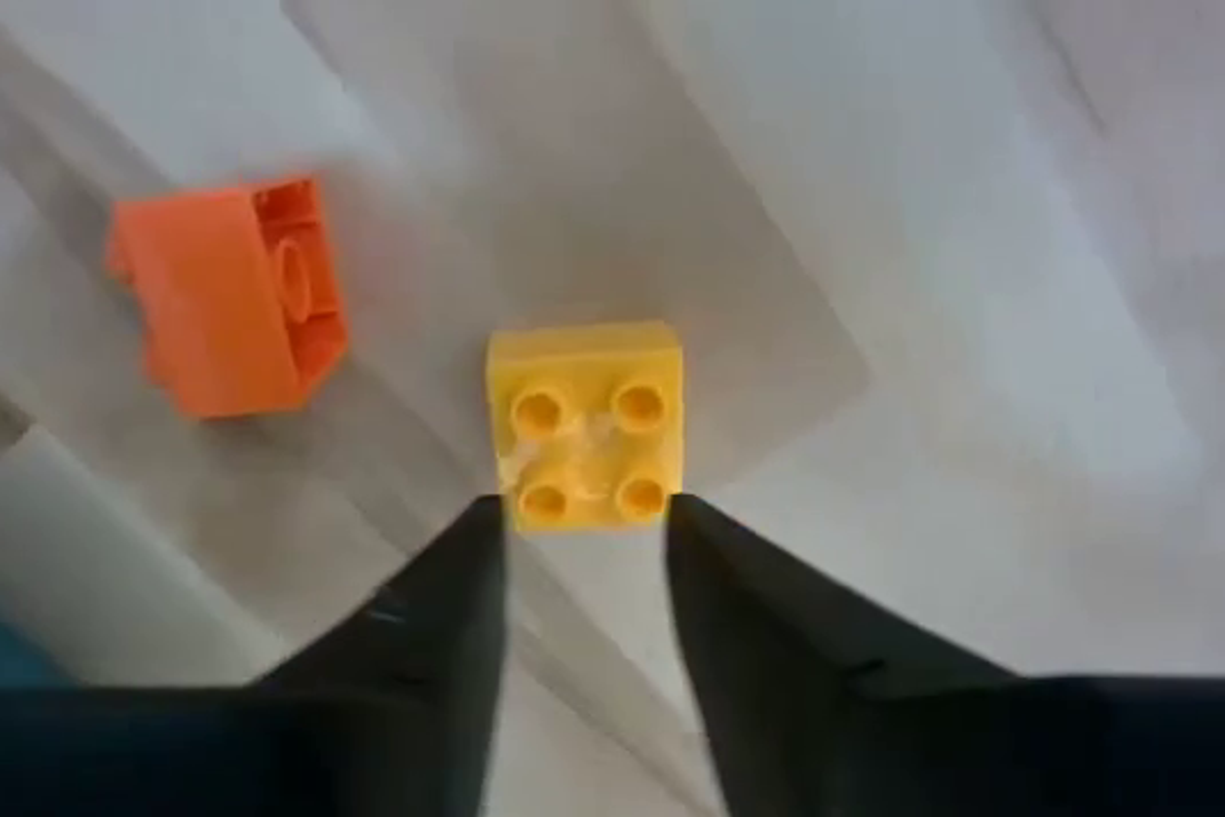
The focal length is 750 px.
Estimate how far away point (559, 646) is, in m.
0.168
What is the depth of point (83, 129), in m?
0.128
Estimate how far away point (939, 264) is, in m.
0.138
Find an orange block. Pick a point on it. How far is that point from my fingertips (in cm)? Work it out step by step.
Where the fingertips would meet: pixel (603, 534), depth ≈ 10.9 cm
Orange block: pixel (218, 252), depth ≈ 10.4 cm
Forward = object depth − fingertip depth = 10.4 − 10.9 = -0.5 cm
Right of the fingertips ≈ -5.4 cm
Down from the fingertips ≈ -4.0 cm
Straight-line distance = √(forward² + right² + down²) = √((-0.5)² + (-5.4)² + (-4.0)²) = 6.7 cm
